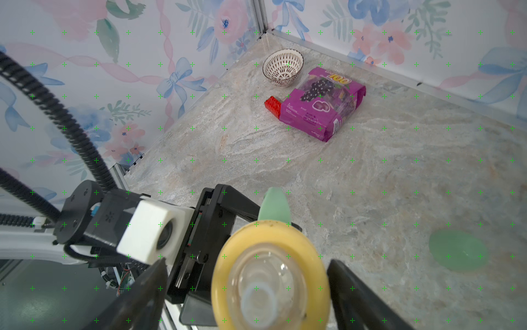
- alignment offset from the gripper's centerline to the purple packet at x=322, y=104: right 15.5 centimeters; up 1.6 centimeters
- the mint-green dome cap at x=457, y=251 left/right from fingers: right 32.4 centimeters
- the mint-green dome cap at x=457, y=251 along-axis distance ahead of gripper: 14.4 centimeters
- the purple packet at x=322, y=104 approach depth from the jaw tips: 36.9 centimeters
